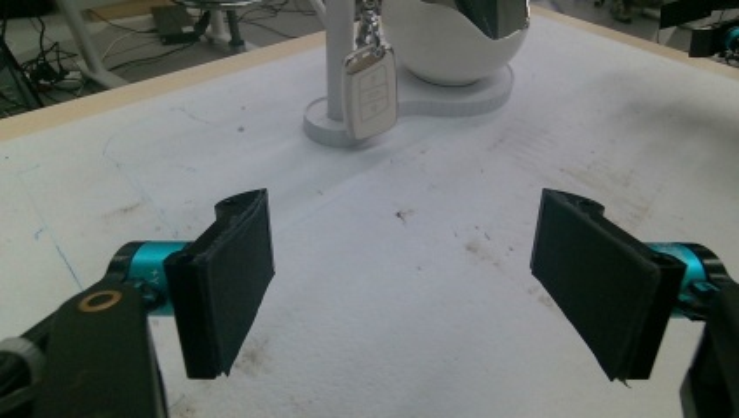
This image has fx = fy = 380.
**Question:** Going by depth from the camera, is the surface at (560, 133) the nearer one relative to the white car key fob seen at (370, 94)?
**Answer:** no

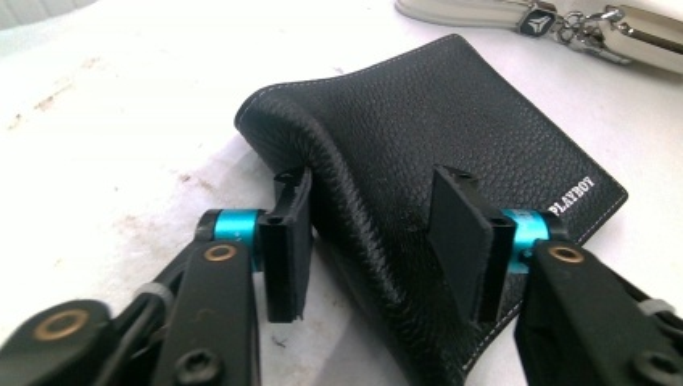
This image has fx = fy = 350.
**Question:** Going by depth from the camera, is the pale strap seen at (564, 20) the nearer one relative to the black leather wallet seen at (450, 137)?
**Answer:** no

